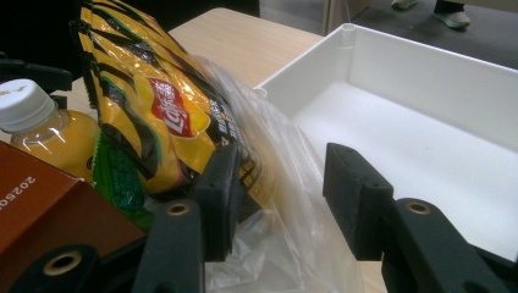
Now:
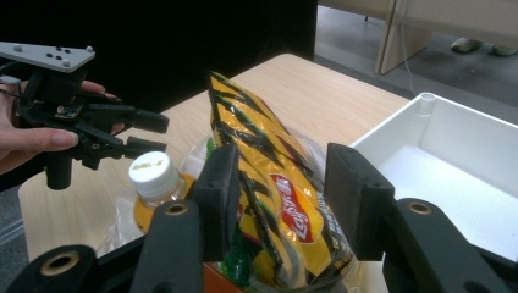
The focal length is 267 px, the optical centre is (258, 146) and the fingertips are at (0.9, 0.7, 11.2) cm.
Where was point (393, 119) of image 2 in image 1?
[313, 51]
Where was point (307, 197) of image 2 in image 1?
[196, 103]
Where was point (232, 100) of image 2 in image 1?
[106, 8]
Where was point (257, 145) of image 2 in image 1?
[129, 47]
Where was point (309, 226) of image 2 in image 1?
[188, 121]
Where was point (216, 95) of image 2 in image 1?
[85, 3]
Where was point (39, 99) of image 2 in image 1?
out of view
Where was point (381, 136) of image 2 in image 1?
[303, 70]
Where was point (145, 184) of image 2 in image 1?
[2, 114]
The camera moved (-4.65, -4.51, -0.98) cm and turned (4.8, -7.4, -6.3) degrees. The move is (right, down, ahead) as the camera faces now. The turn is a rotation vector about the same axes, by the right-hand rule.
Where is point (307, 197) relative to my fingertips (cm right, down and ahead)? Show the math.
Same point in image 1: (196, 103)
Lens distortion: small
With the camera's turn undone = (196, 103) rotated by (-4.8, 7.4, 6.3) degrees = (236, 122)
Parallax in y = 122 - 197 = -75 px
Pixels from centre = 122 - 146 = -24 px
Depth = (focal length * move down - pixels from centre * move ahead) / parallax = (267 * (-4.51) - (-24) * (-0.98)) / (-75) = (-1204.17 - 23.52) / (-75) = -1227.69 / (-75) = 16.4 cm
Right of the camera = (x - centre x) * depth / focal length = (307 - 258) * 16.4 / 267 = 3.0 cm
Down from the camera = (y - centre y) * depth / focal length = (197 - 146) * 16.4 / 267 = 3.1 cm
Offset = (right, down, depth) - fingertips = (3.0, 3.1, 16.4) - (0.9, 0.7, 11.2) = (2.1, 2.4, 5.2) cm
Between the fingers? no
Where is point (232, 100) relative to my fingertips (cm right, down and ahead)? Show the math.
Same point in image 1: (106, 8)
Lens distortion: small
With the camera's turn undone = (106, 8) rotated by (-4.8, 7.4, 6.3) degrees = (167, 30)
Parallax in y = 30 - 100 = -70 px
Pixels from centre = 30 - 146 = -116 px
Depth = (focal length * move down - pixels from centre * move ahead) / parallax = (267 * (-4.51) - (-116) * (-0.98)) / (-70) = (-1204.17 - 113.68) / (-70) = -1317.85 / (-70) = 18.8 cm
Right of the camera = (x - centre x) * depth / focal length = (232 - 258) * 18.8 / 267 = -1.8 cm
Down from the camera = (y - centre y) * depth / focal length = (100 - 146) * 18.8 / 267 = -3.2 cm
Offset = (right, down, depth) - fingertips = (-1.8, -3.2, 18.8) - (0.9, 0.7, 11.2) = (-2.7, -3.9, 7.6) cm
Between the fingers? no
